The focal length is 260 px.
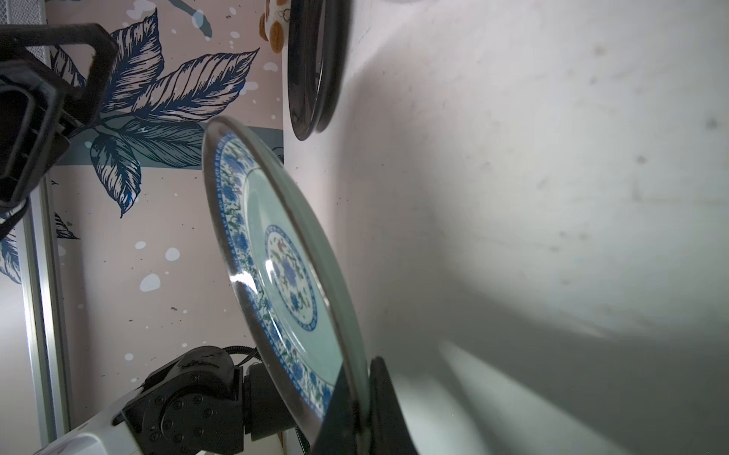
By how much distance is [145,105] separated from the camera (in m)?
0.45

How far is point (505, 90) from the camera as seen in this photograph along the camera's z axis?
2.56 inches

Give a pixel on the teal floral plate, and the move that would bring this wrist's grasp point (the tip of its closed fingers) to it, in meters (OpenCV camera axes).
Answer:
(283, 268), offset (-0.040, -0.028, 0.040)

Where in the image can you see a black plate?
[312,67]

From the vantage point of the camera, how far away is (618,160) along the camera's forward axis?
4.7 cm

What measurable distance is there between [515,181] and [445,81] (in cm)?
4.1

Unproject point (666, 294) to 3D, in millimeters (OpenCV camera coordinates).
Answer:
(51, 11, 43)

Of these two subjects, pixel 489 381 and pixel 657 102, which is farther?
pixel 489 381

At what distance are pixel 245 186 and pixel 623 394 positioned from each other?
0.492 ft

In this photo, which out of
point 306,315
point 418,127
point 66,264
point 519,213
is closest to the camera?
point 519,213

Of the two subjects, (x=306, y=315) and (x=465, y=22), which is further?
(x=306, y=315)

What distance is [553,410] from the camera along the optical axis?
6.2cm

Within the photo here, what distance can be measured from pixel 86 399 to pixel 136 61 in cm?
56.6

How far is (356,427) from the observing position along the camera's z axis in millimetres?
69

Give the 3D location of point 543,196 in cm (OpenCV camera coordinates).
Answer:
(4.1, -0.6, 5.8)

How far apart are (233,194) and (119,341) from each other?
0.54 m

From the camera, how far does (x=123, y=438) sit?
19.7cm

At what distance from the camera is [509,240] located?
6.7 centimetres

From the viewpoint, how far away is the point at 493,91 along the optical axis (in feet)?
0.22
